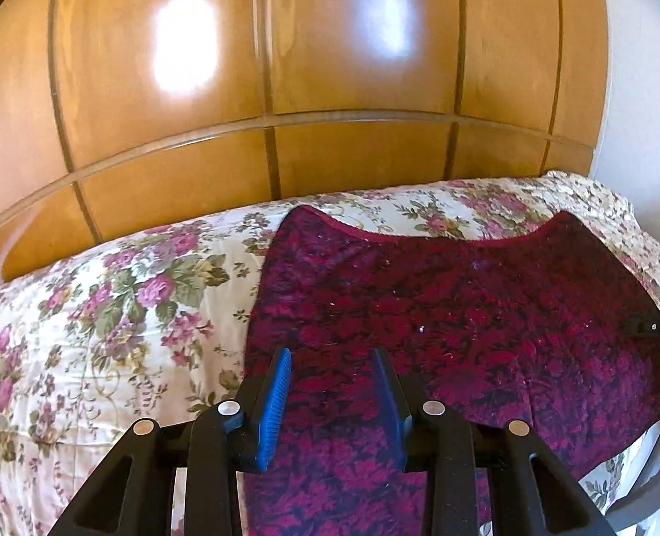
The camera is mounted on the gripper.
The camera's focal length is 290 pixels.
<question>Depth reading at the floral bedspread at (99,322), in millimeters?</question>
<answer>270 mm</answer>
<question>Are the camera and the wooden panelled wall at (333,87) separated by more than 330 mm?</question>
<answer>yes</answer>
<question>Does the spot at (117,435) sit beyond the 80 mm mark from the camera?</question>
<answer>yes</answer>
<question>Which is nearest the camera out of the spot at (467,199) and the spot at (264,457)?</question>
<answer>the spot at (264,457)</answer>
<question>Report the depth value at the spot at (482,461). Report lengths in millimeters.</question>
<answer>58 mm</answer>
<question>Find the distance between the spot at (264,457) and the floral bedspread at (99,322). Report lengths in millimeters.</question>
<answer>342 mm</answer>
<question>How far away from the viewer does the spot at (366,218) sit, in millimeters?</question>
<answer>421 mm</answer>
